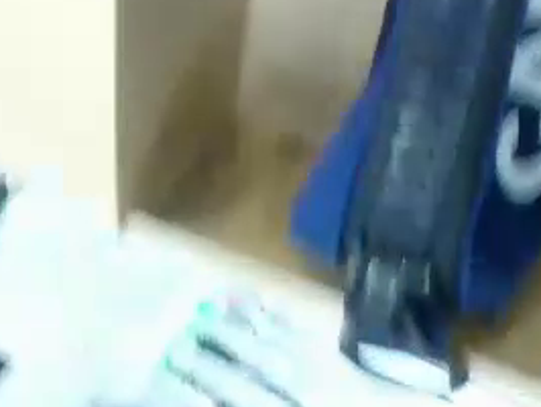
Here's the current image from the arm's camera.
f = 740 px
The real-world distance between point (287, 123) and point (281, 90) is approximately 1.3 centimeters.
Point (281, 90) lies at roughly 27.0 centimeters from the camera.
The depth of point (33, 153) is 23.9 centimeters.
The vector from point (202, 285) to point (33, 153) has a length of 31.1 centimeters.
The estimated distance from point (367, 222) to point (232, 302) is 38.6 centimeters.
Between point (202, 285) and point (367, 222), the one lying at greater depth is point (202, 285).
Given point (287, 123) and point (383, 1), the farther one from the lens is point (287, 123).
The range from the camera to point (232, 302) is 54.1 centimeters.
